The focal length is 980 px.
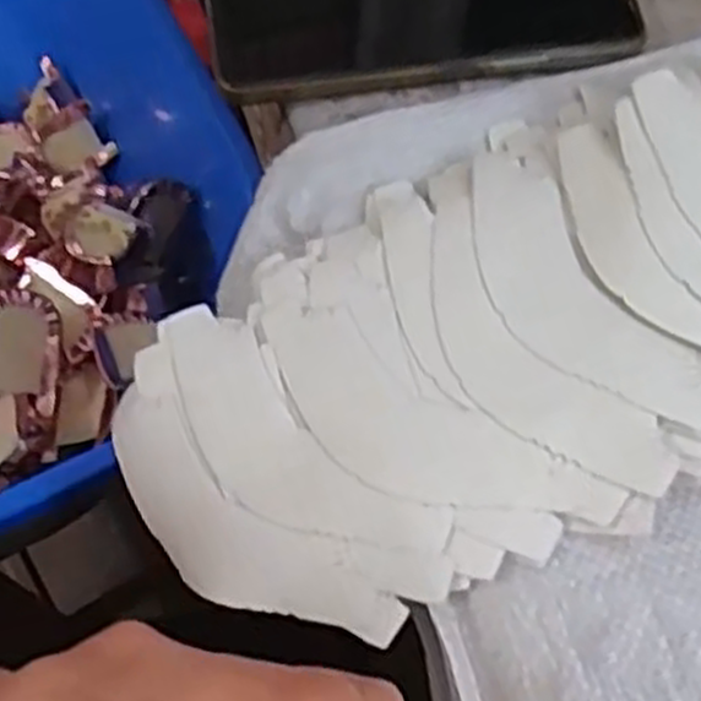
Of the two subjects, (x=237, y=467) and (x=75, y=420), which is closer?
(x=237, y=467)

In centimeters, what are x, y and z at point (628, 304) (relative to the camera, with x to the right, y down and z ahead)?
(8.7, -1.4, 30.5)

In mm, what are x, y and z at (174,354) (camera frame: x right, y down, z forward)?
(-60, 2, 334)

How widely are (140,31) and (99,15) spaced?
0.130ft

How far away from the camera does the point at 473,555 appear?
0.28 m

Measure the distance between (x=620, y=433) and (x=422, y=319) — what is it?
0.07 m

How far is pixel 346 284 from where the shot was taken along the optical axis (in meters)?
0.32

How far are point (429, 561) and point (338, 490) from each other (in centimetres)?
3.6

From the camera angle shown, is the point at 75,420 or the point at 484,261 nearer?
the point at 484,261

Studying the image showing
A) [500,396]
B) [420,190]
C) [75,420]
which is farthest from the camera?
[75,420]

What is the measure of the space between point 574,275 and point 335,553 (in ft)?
0.38

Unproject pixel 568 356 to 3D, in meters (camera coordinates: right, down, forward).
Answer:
(0.067, 0.002, 0.301)

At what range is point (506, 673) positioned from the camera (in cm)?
27.6

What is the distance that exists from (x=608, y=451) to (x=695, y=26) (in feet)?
0.64

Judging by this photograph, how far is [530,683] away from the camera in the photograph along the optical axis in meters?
0.27

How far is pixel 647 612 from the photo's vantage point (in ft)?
0.91

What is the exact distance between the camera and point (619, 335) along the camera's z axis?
303 millimetres

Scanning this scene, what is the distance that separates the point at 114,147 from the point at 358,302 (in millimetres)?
345

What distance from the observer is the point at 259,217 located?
1.175 ft

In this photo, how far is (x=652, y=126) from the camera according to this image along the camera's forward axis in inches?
12.67

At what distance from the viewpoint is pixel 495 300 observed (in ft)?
1.03

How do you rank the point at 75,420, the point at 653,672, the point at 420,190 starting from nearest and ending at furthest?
the point at 653,672 < the point at 420,190 < the point at 75,420
